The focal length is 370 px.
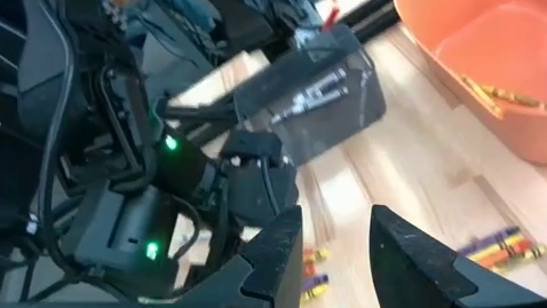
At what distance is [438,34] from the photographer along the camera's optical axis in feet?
1.61

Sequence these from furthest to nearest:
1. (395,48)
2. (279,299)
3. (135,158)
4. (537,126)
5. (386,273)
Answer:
(395,48)
(537,126)
(135,158)
(386,273)
(279,299)

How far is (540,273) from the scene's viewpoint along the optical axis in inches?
12.28

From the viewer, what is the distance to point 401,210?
417mm

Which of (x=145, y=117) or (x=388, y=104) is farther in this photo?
(x=388, y=104)

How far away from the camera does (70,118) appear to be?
0.815 ft

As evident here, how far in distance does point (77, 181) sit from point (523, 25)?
52.7 cm

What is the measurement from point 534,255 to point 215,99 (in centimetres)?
58.5

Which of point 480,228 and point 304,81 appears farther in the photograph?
point 304,81

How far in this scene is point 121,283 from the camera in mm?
250

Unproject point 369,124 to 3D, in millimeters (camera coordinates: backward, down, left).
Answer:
(-507, -41, -133)

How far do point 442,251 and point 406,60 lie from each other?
515mm

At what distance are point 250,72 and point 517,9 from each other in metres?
0.45

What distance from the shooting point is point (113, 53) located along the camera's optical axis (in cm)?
27.3

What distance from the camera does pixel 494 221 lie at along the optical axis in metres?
0.35

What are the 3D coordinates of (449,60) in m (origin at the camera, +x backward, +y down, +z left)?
(-0.485, -0.127, -0.238)

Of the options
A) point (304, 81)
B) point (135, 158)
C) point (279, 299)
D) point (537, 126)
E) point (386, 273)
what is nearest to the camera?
point (279, 299)

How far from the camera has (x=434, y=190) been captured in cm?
40.8

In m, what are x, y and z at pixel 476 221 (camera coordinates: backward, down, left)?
(-0.365, 0.070, -0.211)

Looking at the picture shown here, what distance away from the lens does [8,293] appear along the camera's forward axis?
2289 millimetres

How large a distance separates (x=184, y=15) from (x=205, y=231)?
71.82 inches

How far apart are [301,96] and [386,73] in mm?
135

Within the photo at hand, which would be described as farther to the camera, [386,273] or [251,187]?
[251,187]
